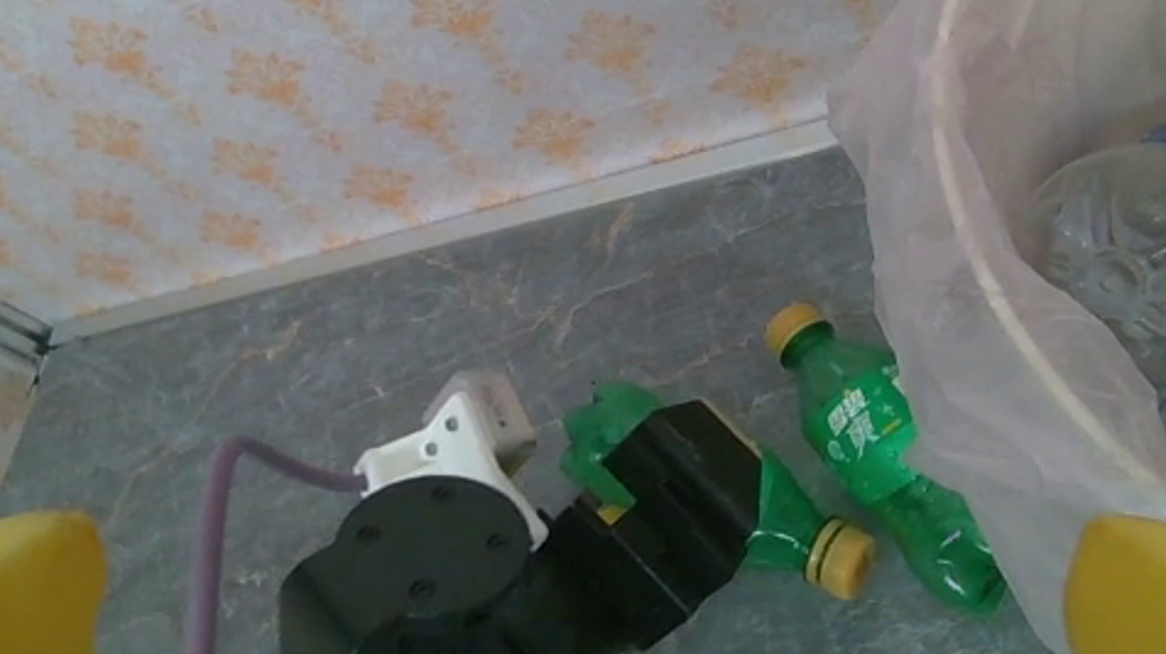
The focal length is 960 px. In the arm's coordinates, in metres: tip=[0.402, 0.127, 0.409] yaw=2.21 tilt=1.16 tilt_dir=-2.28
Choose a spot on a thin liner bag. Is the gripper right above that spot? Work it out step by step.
Thin liner bag: at (932, 358)
Going straight down, the gripper lands: below the image
Offset right in the image: about 0.028 m
Offset up in the image: about 0.064 m
Image right, in the arm's axes = (cos(yaw), sin(yaw)) = (cos(2.21), sin(2.21)) = (-0.597, 0.803)
Image up, in the arm's axes = (-sin(yaw), cos(yaw)) = (-0.803, -0.597)
Move = offset right * image right + offset up * image up = 0.028 * (-0.597, 0.803) + 0.064 * (-0.803, -0.597) = (-0.068, -0.016) m
Goal = tip + move = (0.402, 0.127) + (-0.068, -0.016) = (0.334, 0.111) m
Distance to move = sqrt((-0.068)^2 + (-0.016)^2) = 0.070 m
Lined up (within 0.02 m)? 0.070 >= 0.02, so no
